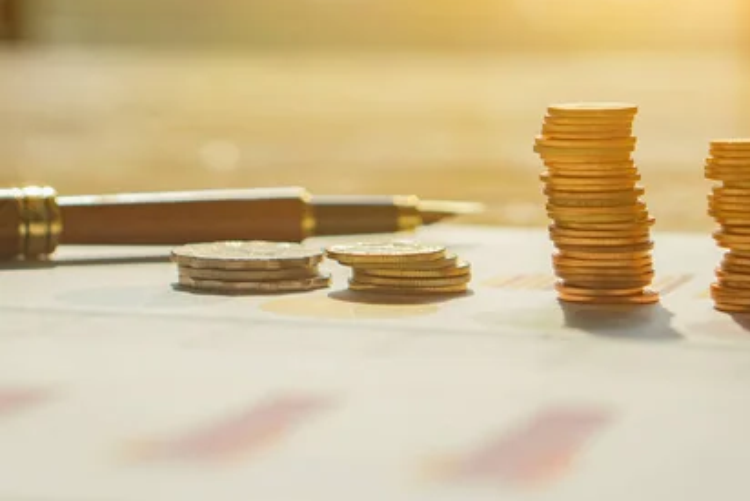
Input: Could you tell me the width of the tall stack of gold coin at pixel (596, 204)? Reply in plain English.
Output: For the tall stack of gold coin at pixel (596, 204), the width is 0.6 inches.
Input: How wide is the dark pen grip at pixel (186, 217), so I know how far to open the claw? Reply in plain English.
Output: Side to side, the width of the dark pen grip at pixel (186, 217) is about 0.3 inches.
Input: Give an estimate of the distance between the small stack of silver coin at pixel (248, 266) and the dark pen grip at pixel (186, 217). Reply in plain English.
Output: The small stack of silver coin at pixel (248, 266) and the dark pen grip at pixel (186, 217) sit about 1.9 inches from each other.
